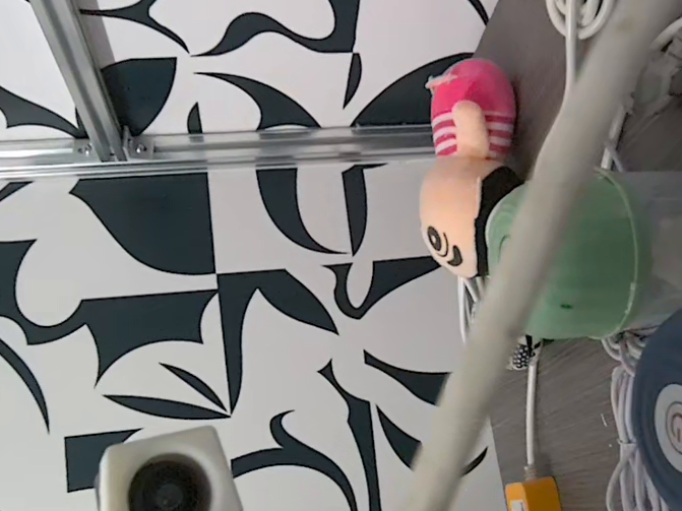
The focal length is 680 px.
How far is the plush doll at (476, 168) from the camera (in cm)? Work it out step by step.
Actual size ≈ 6.9 cm
Endpoints: (433, 165), (513, 171)
Size in pixels = √((513 − 433)² + (171 − 165)²) = 80 px
Distance from the camera = focal length × actual size / size in pixels = 680 × 6.9 / 80 = 58.6 cm
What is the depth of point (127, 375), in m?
0.78
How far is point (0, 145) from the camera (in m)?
0.79
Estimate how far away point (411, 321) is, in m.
0.85
